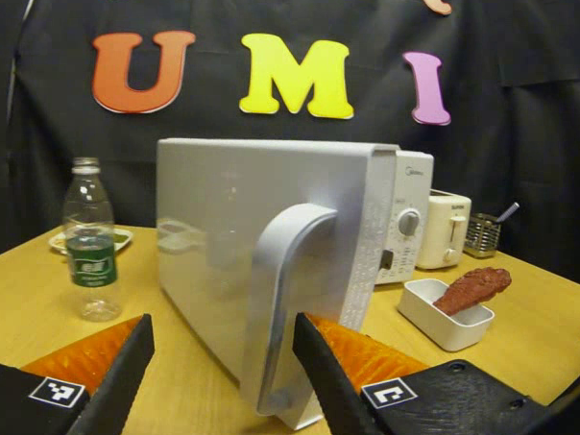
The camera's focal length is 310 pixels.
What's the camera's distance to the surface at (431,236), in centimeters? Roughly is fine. around 55 centimeters
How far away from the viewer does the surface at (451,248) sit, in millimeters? around 559 millimeters
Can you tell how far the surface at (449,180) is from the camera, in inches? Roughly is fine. around 37 inches
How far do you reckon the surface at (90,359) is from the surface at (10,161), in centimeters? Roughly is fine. around 89 centimeters
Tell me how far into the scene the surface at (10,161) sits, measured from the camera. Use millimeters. around 580 millimeters
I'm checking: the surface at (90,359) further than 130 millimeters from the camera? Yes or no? no
